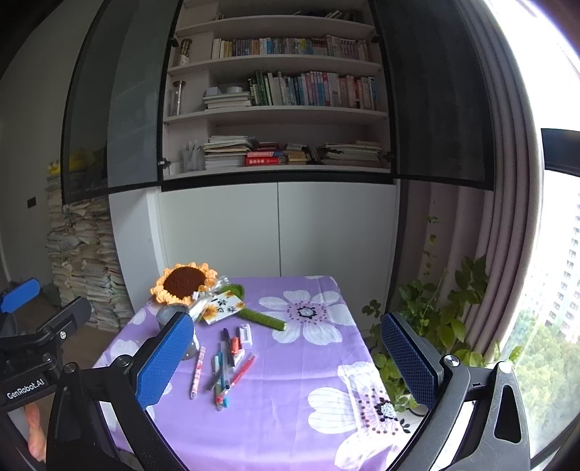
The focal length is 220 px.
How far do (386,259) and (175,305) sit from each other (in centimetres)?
90.4

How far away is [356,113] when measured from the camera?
81.9 centimetres

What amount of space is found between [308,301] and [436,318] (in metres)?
0.422

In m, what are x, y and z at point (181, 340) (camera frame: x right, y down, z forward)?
(-0.052, 0.045, 0.093)

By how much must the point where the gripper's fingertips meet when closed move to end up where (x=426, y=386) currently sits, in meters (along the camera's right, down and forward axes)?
(0.050, 0.015, -0.070)

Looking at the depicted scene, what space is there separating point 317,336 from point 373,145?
0.892 metres

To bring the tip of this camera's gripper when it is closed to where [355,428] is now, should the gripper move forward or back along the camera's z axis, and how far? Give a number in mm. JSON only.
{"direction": "forward", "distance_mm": 106}

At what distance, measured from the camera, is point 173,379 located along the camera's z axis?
32.0cm

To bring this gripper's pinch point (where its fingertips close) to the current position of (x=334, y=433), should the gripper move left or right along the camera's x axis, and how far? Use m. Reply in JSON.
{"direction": "right", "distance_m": 0.066}

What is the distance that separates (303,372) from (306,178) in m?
0.724

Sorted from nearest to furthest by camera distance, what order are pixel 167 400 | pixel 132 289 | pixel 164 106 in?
pixel 167 400
pixel 164 106
pixel 132 289

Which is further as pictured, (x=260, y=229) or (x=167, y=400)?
(x=260, y=229)

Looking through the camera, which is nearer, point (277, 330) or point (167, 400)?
point (167, 400)

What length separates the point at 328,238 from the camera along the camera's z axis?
93.0cm

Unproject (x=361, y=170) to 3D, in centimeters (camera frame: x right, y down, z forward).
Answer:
(30.7, -32.5, 86.5)

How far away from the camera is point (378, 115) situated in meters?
0.802

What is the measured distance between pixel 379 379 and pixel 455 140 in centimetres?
69.7

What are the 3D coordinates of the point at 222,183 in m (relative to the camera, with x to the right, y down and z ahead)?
(-0.268, -0.262, 0.858)

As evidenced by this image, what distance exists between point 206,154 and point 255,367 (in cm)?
82.9

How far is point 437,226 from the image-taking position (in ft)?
2.306

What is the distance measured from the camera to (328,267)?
0.972m

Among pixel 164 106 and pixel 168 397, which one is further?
pixel 164 106

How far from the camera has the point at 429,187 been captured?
735 mm

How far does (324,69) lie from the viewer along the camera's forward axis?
81.4 cm

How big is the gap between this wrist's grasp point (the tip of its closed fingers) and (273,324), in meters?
0.381

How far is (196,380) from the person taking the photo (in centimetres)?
32.1

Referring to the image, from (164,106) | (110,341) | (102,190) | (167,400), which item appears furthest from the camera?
(110,341)
